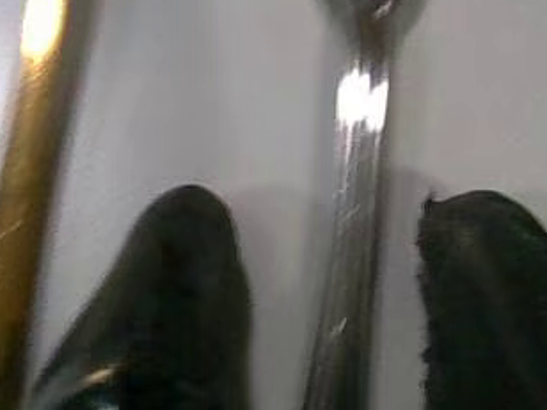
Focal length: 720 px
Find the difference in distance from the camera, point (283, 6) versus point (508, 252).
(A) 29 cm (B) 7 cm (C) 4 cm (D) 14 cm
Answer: (C)
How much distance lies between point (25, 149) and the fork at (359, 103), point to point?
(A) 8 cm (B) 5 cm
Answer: (B)
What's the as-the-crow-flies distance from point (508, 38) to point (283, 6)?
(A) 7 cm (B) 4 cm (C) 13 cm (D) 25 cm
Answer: (B)
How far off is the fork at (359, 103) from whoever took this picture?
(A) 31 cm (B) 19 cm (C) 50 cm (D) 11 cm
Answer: (D)
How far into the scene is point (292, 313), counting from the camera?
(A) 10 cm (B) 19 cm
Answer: (A)
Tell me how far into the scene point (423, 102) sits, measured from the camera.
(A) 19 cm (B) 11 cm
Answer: (B)
